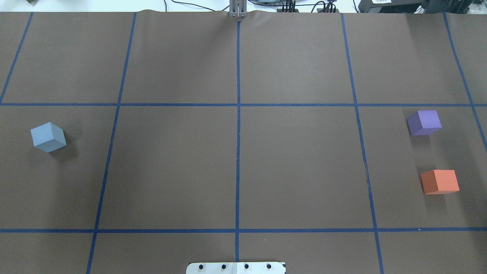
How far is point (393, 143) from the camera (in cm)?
85.7
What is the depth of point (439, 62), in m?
0.974
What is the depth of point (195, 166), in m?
0.825
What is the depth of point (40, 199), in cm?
78.3
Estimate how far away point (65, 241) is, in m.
0.737
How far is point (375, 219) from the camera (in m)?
0.775
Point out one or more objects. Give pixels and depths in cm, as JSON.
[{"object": "purple foam block", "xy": [421, 123], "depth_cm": 82.1}, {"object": "orange foam block", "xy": [435, 181], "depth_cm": 75.9}, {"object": "black device on bench", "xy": [410, 6], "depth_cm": 113.3}]
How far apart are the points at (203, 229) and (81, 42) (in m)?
0.819
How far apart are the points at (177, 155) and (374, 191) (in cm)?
61.8
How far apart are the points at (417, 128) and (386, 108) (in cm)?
11.6
